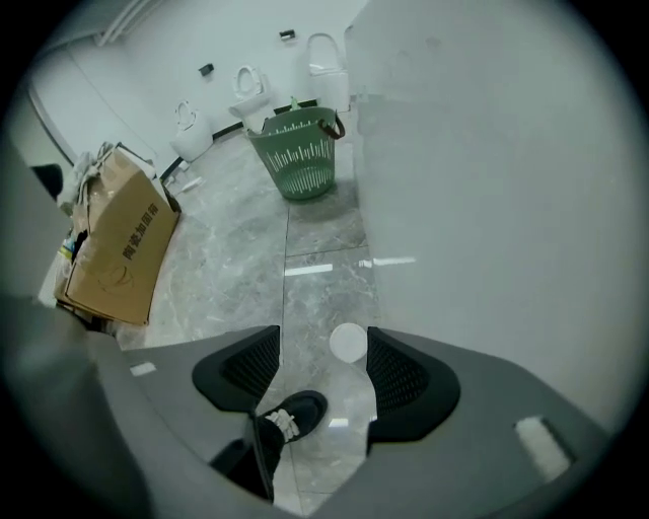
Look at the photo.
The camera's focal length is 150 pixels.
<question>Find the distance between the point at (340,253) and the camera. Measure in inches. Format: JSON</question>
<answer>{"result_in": 20.0}</answer>
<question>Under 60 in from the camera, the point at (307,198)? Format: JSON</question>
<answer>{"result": true}</answer>
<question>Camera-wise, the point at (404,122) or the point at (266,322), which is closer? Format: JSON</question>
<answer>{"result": "point at (404,122)"}</answer>
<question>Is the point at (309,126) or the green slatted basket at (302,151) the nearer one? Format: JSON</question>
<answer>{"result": "point at (309,126)"}</answer>
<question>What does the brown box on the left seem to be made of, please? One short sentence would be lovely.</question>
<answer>The brown box seems to be made of cardboard.</answer>
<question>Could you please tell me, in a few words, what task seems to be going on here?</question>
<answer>Tidying or cleaning a restroom</answer>
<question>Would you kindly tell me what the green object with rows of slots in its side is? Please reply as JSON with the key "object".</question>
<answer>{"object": "basket"}</answer>
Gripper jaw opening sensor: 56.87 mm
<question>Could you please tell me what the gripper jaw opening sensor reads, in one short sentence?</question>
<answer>The gripper jaw opening sensor reads 56.87 mm.</answer>
